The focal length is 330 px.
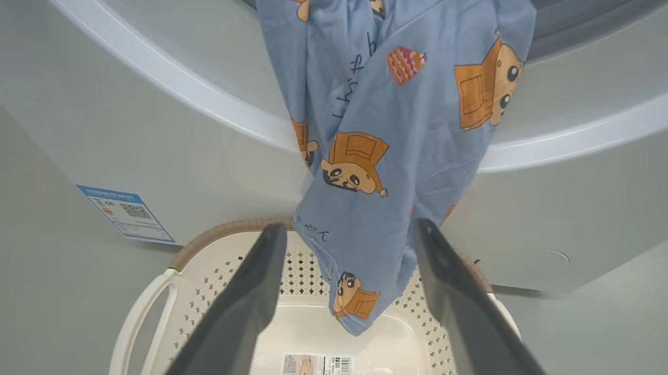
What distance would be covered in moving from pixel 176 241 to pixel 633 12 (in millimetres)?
487

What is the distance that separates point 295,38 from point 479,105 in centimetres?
11.1

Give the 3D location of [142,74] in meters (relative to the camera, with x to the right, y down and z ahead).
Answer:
(-0.129, -0.076, 0.220)

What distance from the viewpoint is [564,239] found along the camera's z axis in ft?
0.990

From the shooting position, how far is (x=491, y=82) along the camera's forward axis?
0.589 feet

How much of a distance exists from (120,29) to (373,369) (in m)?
0.389

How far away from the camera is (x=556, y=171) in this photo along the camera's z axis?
223mm

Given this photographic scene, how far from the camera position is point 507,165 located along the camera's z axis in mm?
227

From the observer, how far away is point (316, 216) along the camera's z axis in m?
0.251

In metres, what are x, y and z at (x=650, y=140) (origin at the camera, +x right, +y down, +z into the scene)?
(0.196, -0.030, 0.187)

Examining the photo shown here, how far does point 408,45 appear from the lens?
6.58 inches

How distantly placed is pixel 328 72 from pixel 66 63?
18.9 cm

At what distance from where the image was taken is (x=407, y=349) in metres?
0.380

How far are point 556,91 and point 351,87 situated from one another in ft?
0.426

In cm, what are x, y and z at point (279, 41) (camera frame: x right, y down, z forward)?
(-2.9, -8.0, 17.8)

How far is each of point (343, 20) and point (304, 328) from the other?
0.326m

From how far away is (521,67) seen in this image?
0.177 m

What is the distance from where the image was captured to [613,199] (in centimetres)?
24.1
